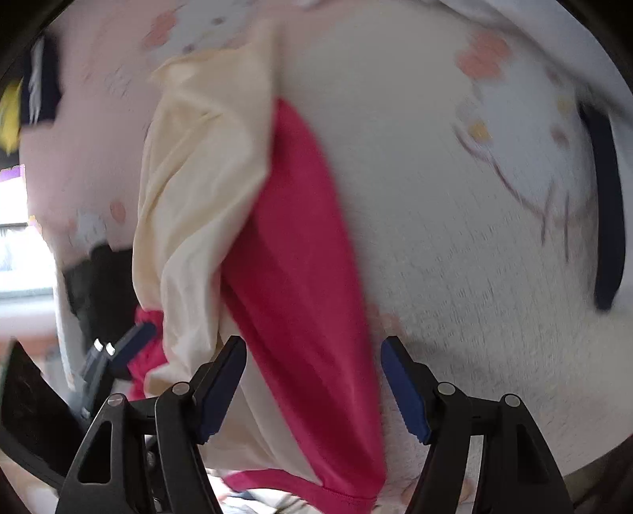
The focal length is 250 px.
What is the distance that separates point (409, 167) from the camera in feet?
0.378

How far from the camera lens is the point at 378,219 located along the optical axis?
0.414ft

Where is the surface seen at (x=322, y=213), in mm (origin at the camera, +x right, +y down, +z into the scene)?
(3, -24, 135)

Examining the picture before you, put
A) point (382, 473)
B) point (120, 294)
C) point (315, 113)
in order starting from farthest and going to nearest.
1. point (120, 294)
2. point (315, 113)
3. point (382, 473)

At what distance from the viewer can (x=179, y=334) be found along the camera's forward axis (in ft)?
0.619

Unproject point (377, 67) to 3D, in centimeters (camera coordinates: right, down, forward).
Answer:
(4.1, -12.8, 12.4)

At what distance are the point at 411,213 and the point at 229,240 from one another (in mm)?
110

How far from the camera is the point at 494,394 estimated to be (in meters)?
0.081

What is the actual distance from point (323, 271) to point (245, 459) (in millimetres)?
162

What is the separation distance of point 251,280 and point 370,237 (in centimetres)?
8.1

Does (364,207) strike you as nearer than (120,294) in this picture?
Yes

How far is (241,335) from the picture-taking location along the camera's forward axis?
152 millimetres

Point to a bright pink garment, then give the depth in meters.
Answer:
(300,277), 0.140 meters

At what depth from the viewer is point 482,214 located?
93 mm

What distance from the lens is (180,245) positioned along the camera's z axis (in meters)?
0.178

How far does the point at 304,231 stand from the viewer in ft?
0.460

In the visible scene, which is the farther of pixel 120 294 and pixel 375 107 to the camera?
pixel 120 294
